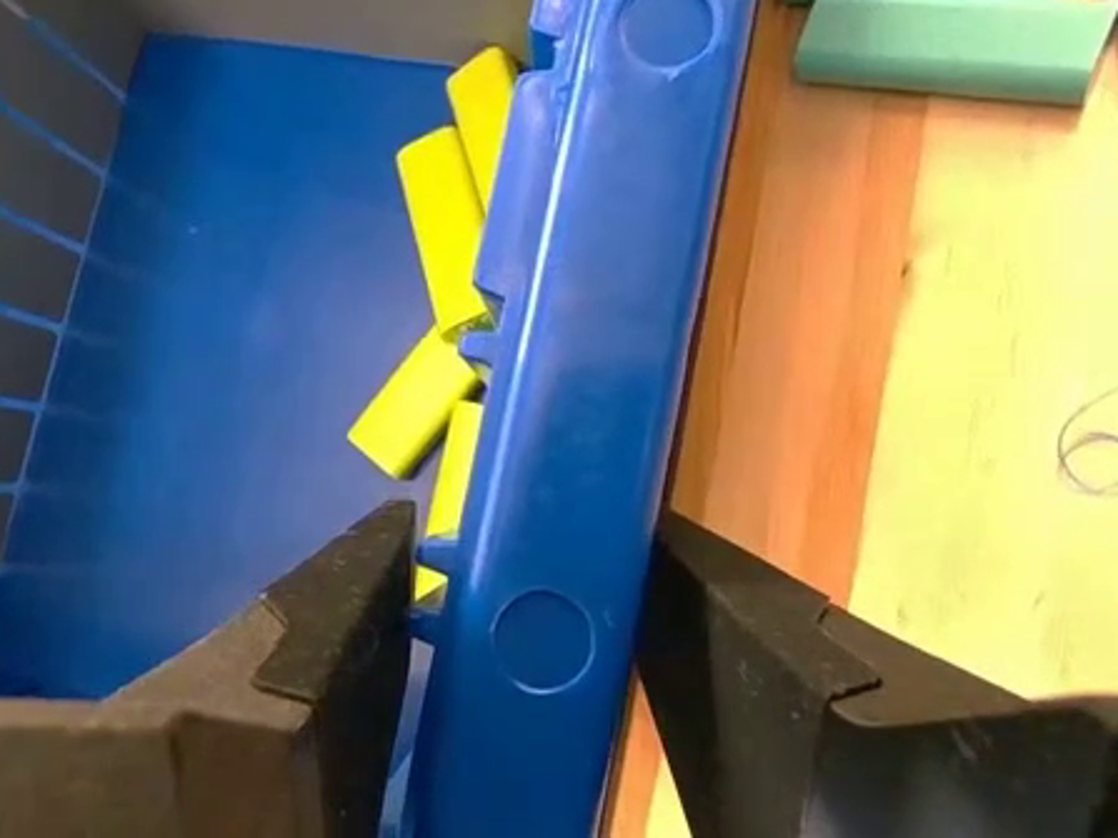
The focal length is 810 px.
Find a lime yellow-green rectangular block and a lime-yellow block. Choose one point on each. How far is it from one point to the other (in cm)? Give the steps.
Lime yellow-green rectangular block: pixel (401, 424), depth ≈ 26.2 cm
Lime-yellow block: pixel (433, 166), depth ≈ 26.9 cm
Offset across the image ≈ 8.6 cm
Depth offset = 26.9 - 26.2 = 0.7 cm
Distance = sqrt(offset across the image^2 + depth offset^2) = sqrt(8.6^2 + 0.7^2) = 8.6 cm
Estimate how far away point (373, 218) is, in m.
0.282
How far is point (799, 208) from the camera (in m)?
0.232
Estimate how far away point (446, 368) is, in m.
0.259
